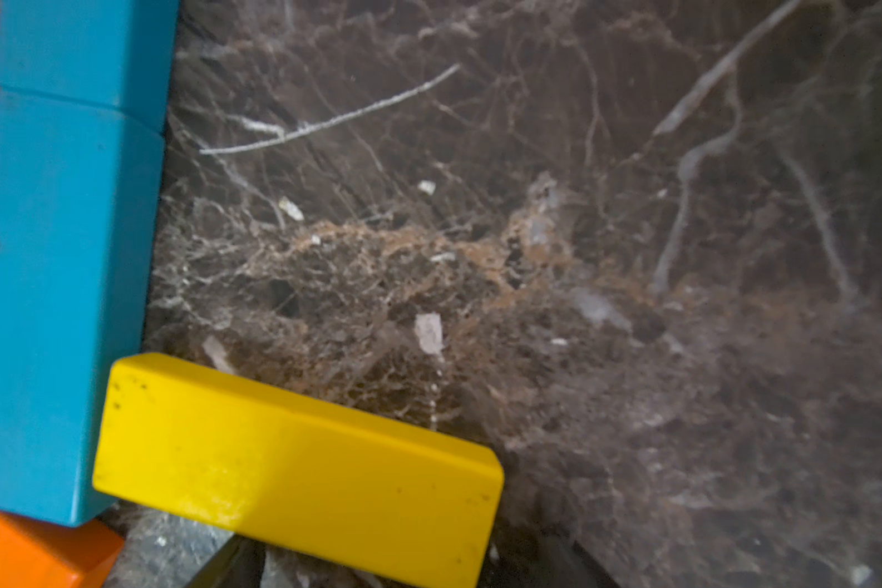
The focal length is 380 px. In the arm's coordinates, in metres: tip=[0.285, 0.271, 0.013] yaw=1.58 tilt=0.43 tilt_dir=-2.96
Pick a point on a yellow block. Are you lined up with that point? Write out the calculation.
Yellow block: at (361, 490)
Going straight down, the gripper lands at: (398, 548)
Gap right in the picture: about -0.008 m
Gap up in the picture: about 0.020 m
Picture right, in the arm's axes = (cos(yaw), sin(yaw)) = (cos(1.58), sin(1.58)) = (-0.009, 1.000)
Picture up, in the arm's axes = (-sin(yaw), cos(yaw)) = (-1.000, -0.009)
Move = gap right * picture right + gap up * picture up = -0.008 * (-0.009, 1.000) + 0.020 * (-1.000, -0.009) = (-0.020, -0.008) m
Target = tip + move = (0.285, 0.271) + (-0.020, -0.008) = (0.265, 0.263) m
Length of the move = sqrt((-0.020)^2 + (-0.008)^2) = 0.022 m
Lined up (within 0.02 m)? 0.022 >= 0.02, so no
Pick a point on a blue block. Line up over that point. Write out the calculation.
Blue block: at (75, 158)
Going straight down, the gripper lands at: (398, 548)
Gap right in the picture: about -0.069 m
Gap up in the picture: about 0.086 m
Picture right, in the arm's axes = (cos(yaw), sin(yaw)) = (cos(1.58), sin(1.58)) = (-0.009, 1.000)
Picture up, in the arm's axes = (-sin(yaw), cos(yaw)) = (-1.000, -0.009)
Move = gap right * picture right + gap up * picture up = -0.069 * (-0.009, 1.000) + 0.086 * (-1.000, -0.009) = (-0.085, -0.070) m
Target = tip + move = (0.285, 0.271) + (-0.085, -0.070) = (0.200, 0.201) m
Length of the move = sqrt((-0.085)^2 + (-0.070)^2) = 0.110 m
Lined up before the move (within 0.02 m)? 0.110 >= 0.02, so no
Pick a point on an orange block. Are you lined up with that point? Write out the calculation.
Orange block: at (30, 571)
Going straight down, the gripper lands at: (398, 548)
Gap right in the picture: about -0.089 m
Gap up in the picture: about -0.003 m
Picture right, in the arm's axes = (cos(yaw), sin(yaw)) = (cos(1.58), sin(1.58)) = (-0.009, 1.000)
Picture up, in the arm's axes = (-sin(yaw), cos(yaw)) = (-1.000, -0.009)
Move = gap right * picture right + gap up * picture up = -0.089 * (-0.009, 1.000) + (-0.003) * (-1.000, -0.009) = (0.004, -0.089) m
Target = tip + move = (0.285, 0.271) + (0.004, -0.089) = (0.289, 0.182) m
Length of the move = sqrt(0.004^2 + (-0.089)^2) = 0.089 m
Lined up (within 0.02 m)? 0.089 >= 0.02, so no
